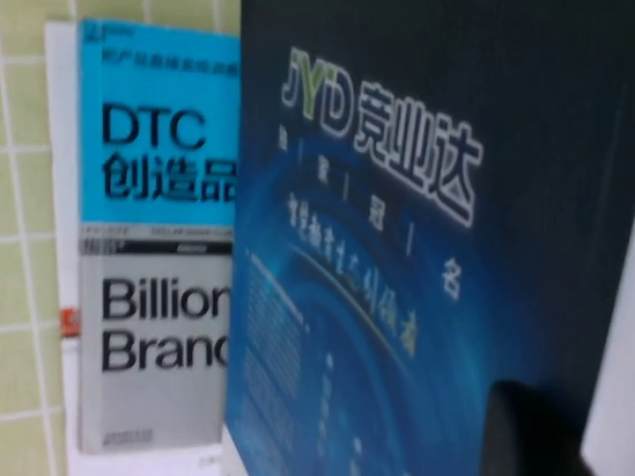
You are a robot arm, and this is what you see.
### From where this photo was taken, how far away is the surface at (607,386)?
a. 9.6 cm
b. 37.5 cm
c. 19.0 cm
a

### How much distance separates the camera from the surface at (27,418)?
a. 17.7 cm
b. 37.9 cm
b

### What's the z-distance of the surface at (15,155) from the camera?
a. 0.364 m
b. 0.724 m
a

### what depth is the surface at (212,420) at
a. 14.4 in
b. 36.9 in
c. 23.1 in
a

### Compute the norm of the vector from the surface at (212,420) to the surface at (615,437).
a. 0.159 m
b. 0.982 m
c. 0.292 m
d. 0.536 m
c

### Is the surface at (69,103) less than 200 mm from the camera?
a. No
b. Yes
a

